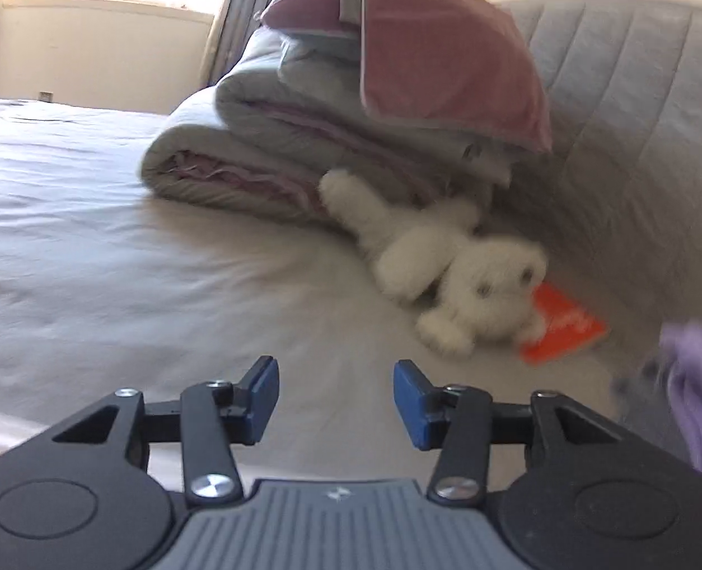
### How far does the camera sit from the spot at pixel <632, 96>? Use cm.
about 55.9cm

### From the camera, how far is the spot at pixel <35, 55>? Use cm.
about 158.5cm

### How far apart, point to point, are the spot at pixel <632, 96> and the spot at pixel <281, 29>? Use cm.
about 60.4cm

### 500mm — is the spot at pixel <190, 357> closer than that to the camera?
yes

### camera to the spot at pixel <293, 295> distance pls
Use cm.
about 44.4cm

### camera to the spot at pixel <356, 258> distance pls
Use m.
about 0.574m

